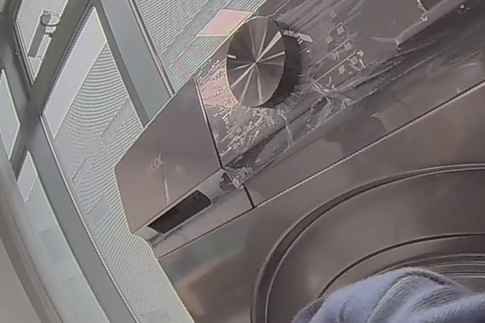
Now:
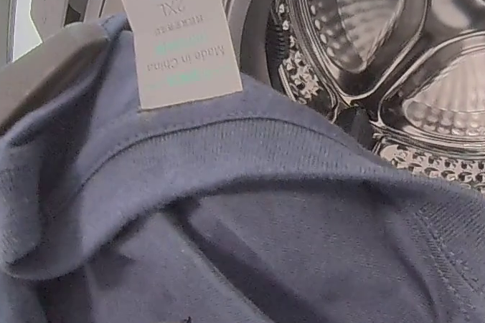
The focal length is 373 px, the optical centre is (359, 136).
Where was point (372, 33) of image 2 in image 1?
hidden
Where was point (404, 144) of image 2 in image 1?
out of view
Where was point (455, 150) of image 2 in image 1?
out of view
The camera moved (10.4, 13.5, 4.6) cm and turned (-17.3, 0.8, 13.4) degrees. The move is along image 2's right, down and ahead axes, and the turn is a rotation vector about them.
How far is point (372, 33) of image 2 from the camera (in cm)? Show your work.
Same point in image 1: hidden, so can't triangulate
Estimated depth: about 54.9 cm
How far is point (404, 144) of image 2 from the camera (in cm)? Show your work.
Same point in image 1: out of view, so can't triangulate
Estimated depth: about 61.2 cm
